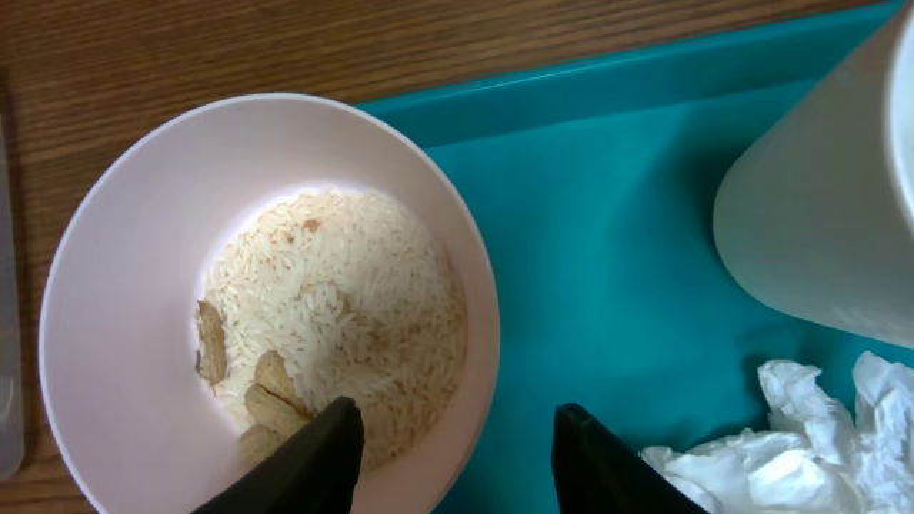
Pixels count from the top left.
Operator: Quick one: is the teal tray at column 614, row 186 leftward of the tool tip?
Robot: No.
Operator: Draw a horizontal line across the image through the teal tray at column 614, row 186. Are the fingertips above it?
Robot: No.
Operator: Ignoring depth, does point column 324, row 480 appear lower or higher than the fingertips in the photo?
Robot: Lower.
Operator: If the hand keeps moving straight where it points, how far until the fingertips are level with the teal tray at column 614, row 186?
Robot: 7.6cm.
